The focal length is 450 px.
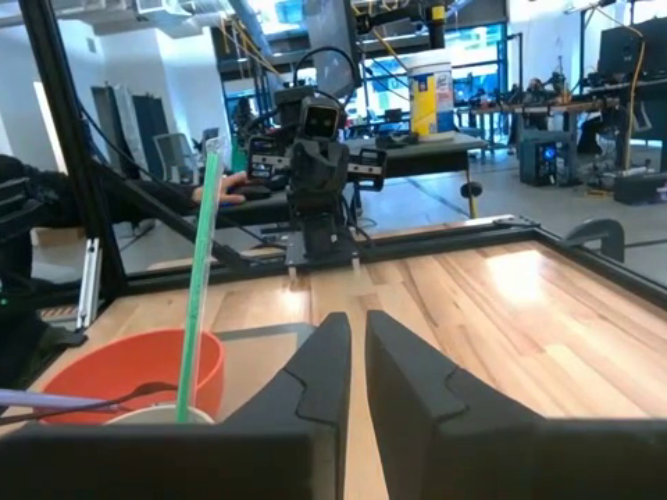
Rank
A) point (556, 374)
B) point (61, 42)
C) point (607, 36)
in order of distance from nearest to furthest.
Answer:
1. point (556, 374)
2. point (61, 42)
3. point (607, 36)

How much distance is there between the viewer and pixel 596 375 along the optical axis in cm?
40.8

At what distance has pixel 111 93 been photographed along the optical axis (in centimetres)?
461.0

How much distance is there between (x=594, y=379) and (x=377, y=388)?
15.27 inches

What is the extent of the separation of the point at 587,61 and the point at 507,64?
697 millimetres

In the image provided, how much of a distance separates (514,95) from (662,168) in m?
1.50

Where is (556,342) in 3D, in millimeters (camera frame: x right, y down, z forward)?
(227, 94, 468)

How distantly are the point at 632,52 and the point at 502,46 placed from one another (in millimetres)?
1143

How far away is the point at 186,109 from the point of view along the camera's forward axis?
15.691 feet

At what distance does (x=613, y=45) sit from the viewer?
3936 mm

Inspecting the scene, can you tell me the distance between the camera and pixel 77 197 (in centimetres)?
69.2

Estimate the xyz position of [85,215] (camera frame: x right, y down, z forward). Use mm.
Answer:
(-394, -54, 701)

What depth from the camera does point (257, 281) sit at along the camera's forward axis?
74.5 cm

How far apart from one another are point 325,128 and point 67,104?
0.39 metres

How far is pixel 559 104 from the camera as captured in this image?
14.040 feet

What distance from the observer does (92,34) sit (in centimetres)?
455.9

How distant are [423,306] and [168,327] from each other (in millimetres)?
345

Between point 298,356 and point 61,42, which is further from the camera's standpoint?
point 61,42

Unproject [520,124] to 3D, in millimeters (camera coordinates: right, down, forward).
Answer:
(1868, -1260, 4603)

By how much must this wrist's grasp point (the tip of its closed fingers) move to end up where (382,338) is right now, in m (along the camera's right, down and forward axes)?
(0.003, -0.002, -0.018)

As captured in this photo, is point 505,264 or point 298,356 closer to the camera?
point 298,356

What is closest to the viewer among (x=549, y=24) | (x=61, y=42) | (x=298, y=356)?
(x=298, y=356)

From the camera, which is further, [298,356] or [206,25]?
[206,25]

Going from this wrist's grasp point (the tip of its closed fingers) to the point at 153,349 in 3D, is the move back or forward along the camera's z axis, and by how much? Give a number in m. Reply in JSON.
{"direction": "forward", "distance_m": 0.319}

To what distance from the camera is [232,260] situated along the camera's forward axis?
75.9cm

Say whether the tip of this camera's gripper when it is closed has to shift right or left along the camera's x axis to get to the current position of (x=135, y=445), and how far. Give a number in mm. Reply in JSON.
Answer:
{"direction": "left", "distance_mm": 22}

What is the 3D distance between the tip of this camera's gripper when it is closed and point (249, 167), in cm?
49.1
